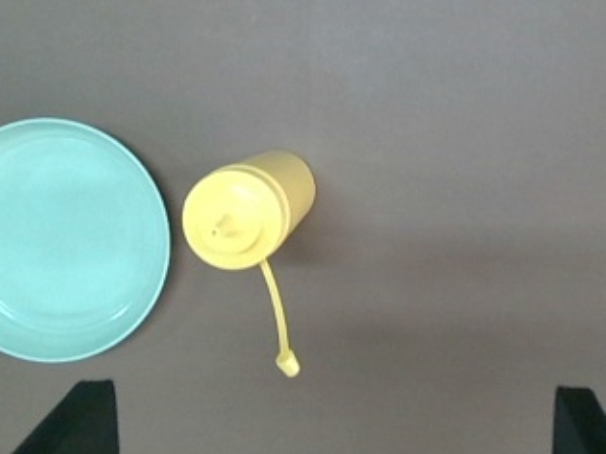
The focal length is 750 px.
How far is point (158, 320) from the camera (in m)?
0.623
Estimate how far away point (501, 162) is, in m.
0.611
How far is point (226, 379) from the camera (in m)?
0.624
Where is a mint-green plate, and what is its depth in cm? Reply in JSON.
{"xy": [47, 216], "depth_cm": 61.3}
